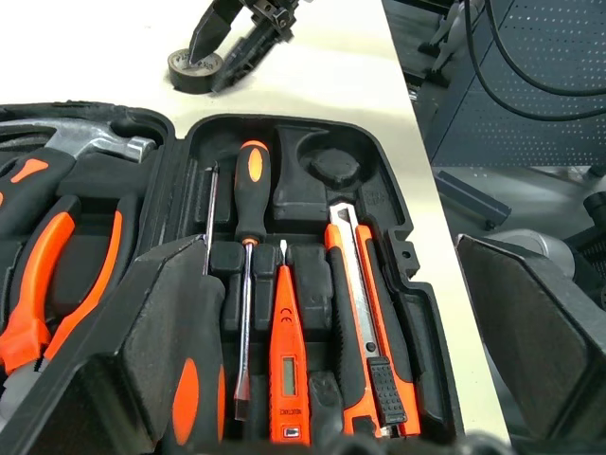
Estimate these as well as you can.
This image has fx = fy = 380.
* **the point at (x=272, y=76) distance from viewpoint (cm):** 35.5
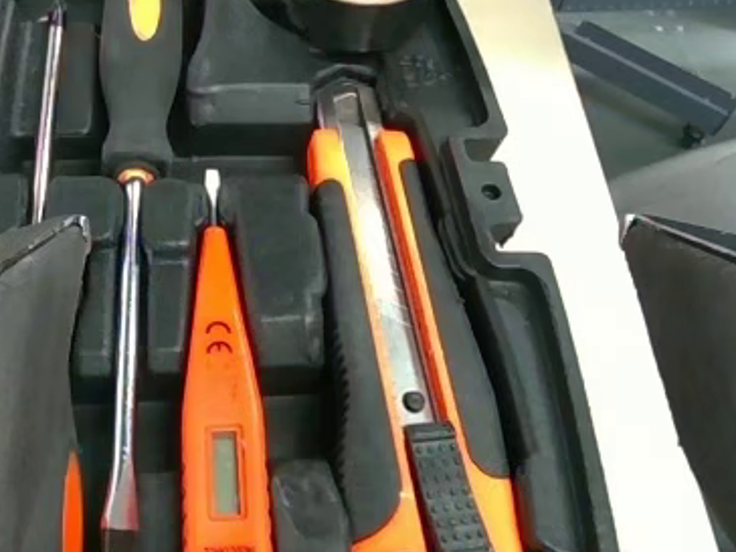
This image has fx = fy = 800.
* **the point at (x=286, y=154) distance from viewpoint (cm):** 22.4
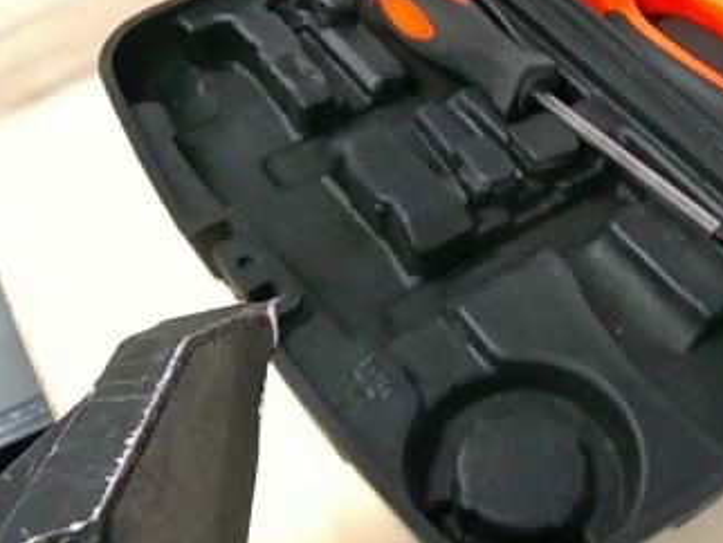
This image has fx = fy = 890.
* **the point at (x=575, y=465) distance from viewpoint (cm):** 20.8
